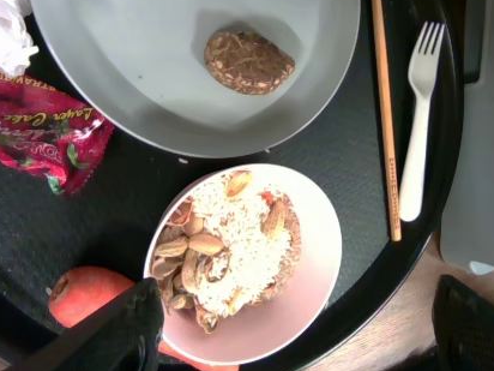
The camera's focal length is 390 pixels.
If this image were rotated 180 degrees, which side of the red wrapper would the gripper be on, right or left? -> left
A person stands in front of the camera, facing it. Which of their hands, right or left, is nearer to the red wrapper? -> right
